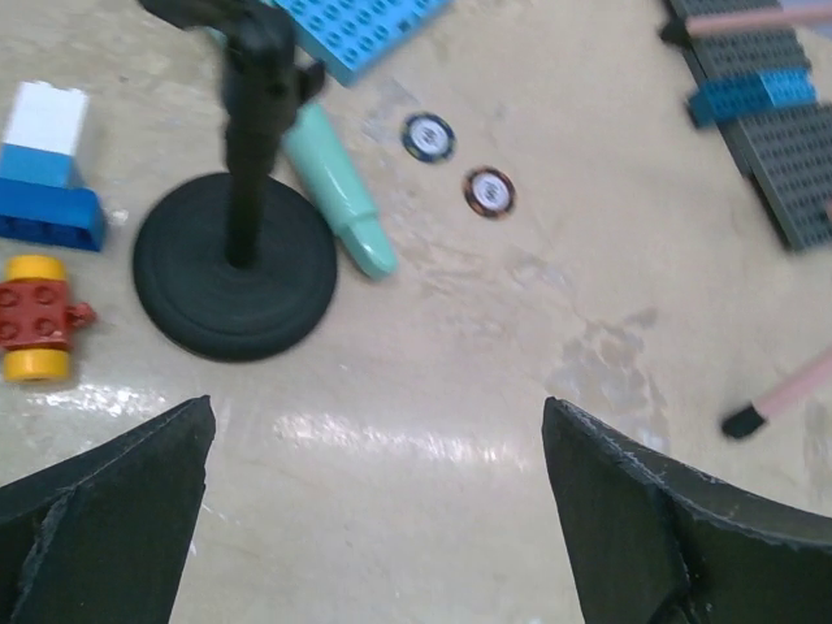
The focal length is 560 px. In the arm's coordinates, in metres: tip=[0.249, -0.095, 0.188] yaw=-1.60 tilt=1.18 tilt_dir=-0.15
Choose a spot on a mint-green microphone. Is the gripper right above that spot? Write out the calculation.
Mint-green microphone: at (342, 195)
Spot straight below the gripper: (299, 458)
Error right in the picture ≈ 0.012 m
Error up in the picture ≈ 0.149 m
Picture right, in the arm's axes = (cos(yaw), sin(yaw)) = (cos(-1.60), sin(-1.60)) = (-0.029, -1.000)
Picture up, in the arm's axes = (-sin(yaw), cos(yaw)) = (1.000, -0.029)
Move = error right × picture right + error up × picture up = 0.012 × (-0.029, -1.000) + 0.149 × (1.000, -0.029) = (0.149, -0.016) m
Goal = tip + move = (0.249, -0.095) + (0.149, -0.016) = (0.398, -0.111) m
Length of the move = √(0.149² + (-0.016)²) = 0.150 m
Lined up (within 0.02 m)? 0.150 ≥ 0.02, so no
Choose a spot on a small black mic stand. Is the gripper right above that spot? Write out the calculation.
Small black mic stand: at (234, 267)
Spot straight below the gripper: (299, 458)
Error right in the picture ≈ -0.045 m
Error up in the picture ≈ 0.102 m
Picture right, in the arm's axes = (cos(yaw), sin(yaw)) = (cos(-1.60), sin(-1.60)) = (-0.029, -1.000)
Picture up, in the arm's axes = (-sin(yaw), cos(yaw)) = (1.000, -0.029)
Move = error right × picture right + error up × picture up = -0.045 × (-0.029, -1.000) + 0.102 × (1.000, -0.029) = (0.103, 0.042) m
Goal = tip + move = (0.249, -0.095) + (0.103, 0.042) = (0.352, -0.053) m
Length of the move = √(0.103² + 0.042²) = 0.111 m
Lined up (within 0.02 m)? 0.111 ≥ 0.02, so no
